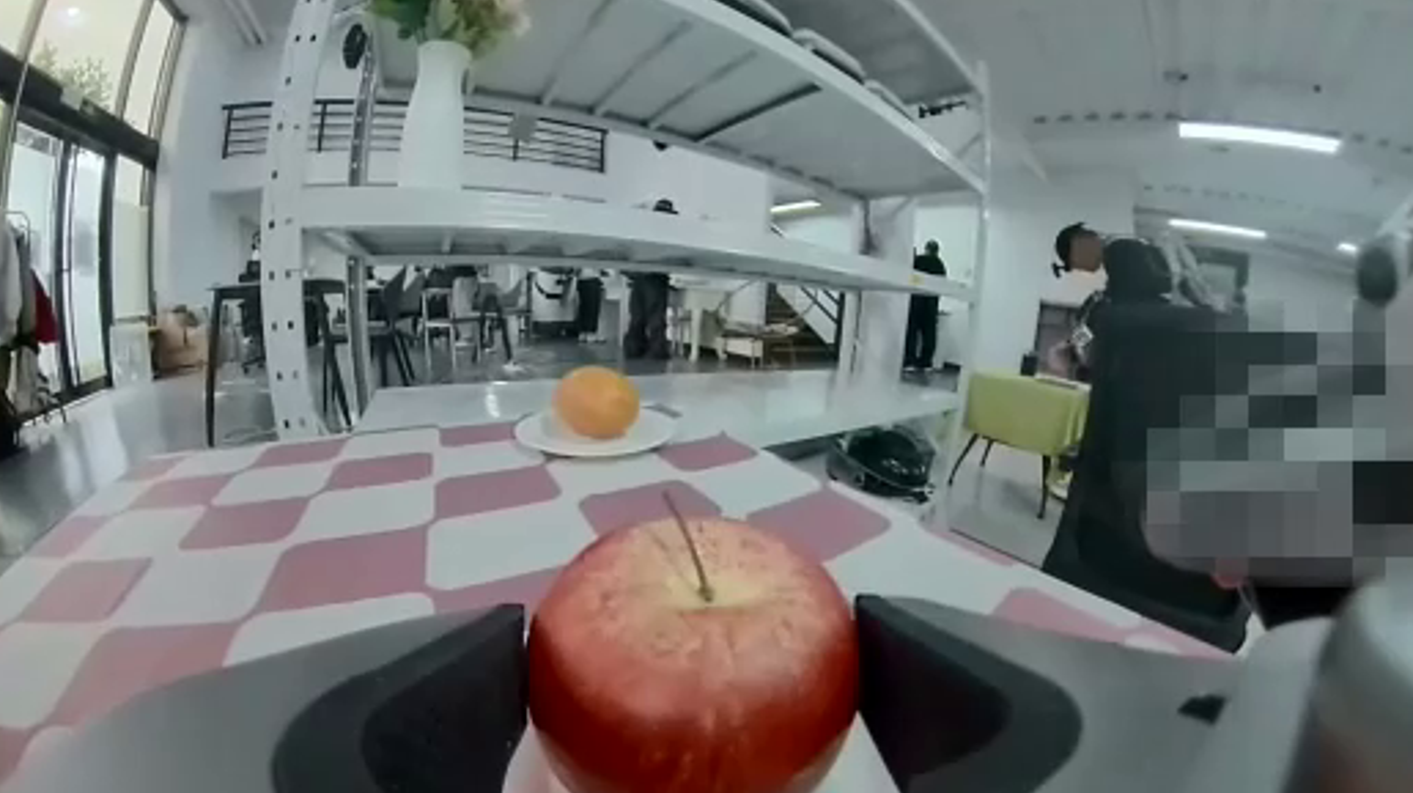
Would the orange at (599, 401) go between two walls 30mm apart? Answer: No.
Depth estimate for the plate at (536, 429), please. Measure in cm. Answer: 38.0cm.
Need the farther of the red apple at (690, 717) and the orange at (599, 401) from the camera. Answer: The orange.
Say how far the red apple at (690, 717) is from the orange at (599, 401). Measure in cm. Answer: 32.2cm.
